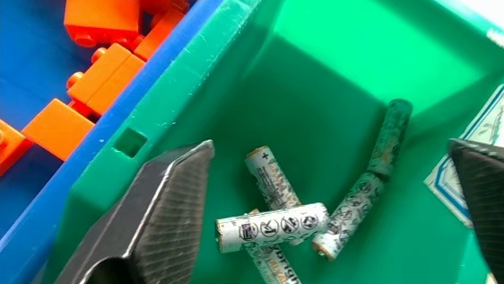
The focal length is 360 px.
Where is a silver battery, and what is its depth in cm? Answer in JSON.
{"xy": [365, 191], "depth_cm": 18.7}
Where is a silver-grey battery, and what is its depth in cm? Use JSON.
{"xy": [350, 214], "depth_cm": 18.0}
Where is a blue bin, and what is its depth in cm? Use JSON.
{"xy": [40, 57], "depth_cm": 16.8}
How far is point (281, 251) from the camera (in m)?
0.171
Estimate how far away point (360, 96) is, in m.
0.217
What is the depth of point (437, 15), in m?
0.154
